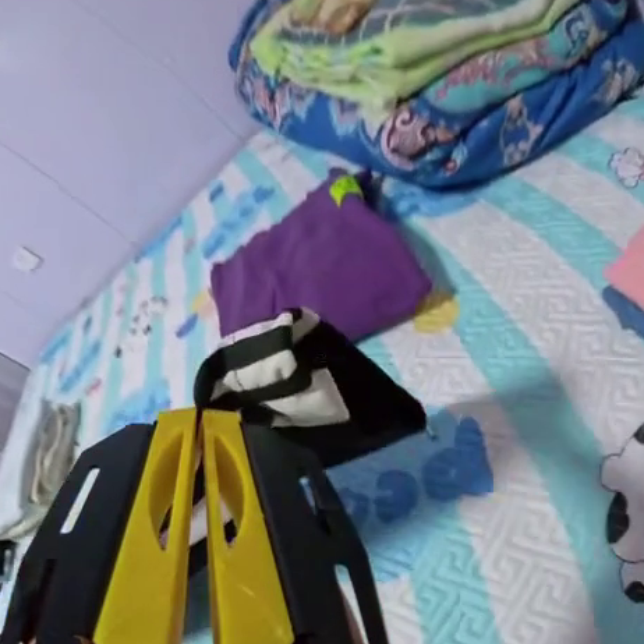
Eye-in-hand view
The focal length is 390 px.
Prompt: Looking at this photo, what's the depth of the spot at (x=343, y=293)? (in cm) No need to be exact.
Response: 49

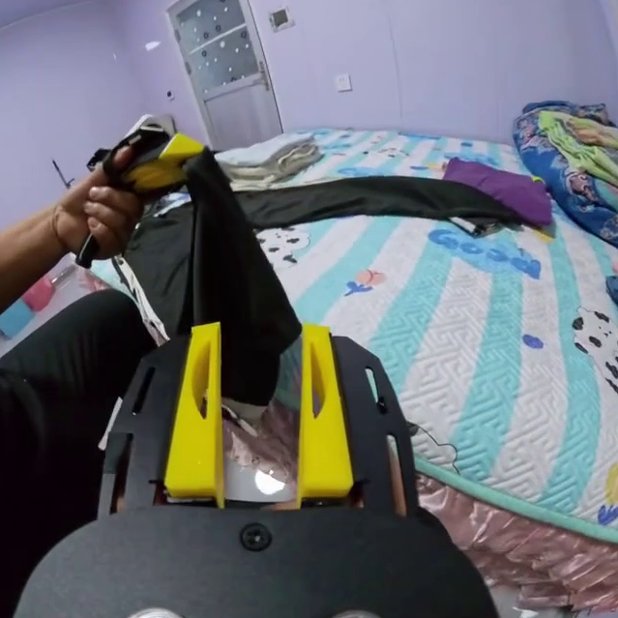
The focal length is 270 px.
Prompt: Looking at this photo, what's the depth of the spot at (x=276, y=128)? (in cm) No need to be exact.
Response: 191

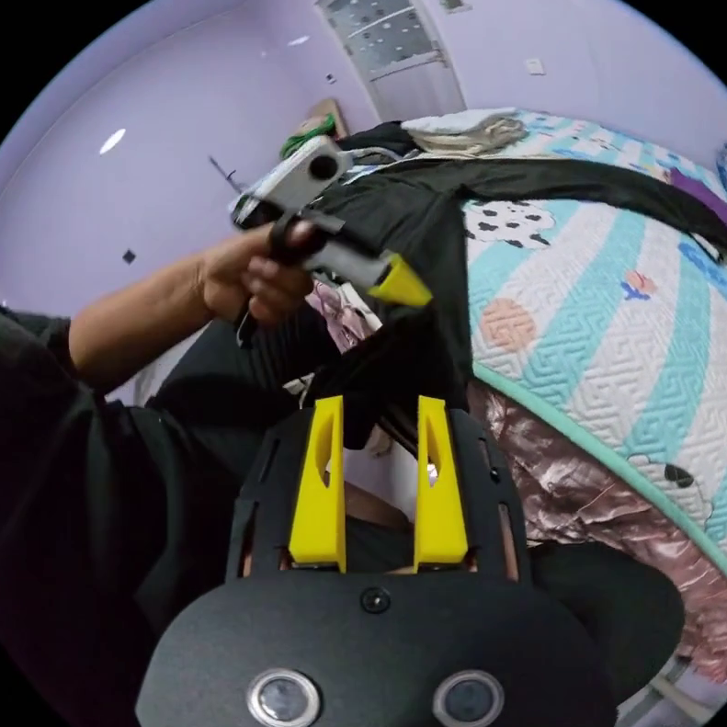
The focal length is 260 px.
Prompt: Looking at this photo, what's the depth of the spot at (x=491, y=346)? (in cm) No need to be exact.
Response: 29

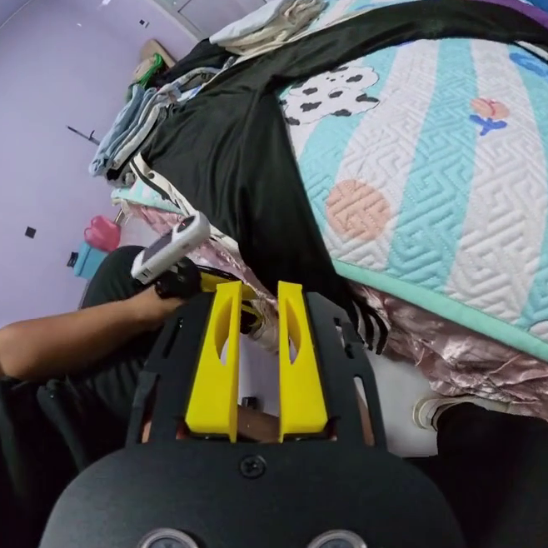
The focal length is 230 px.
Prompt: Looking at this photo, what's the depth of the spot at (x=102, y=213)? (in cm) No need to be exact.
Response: 226

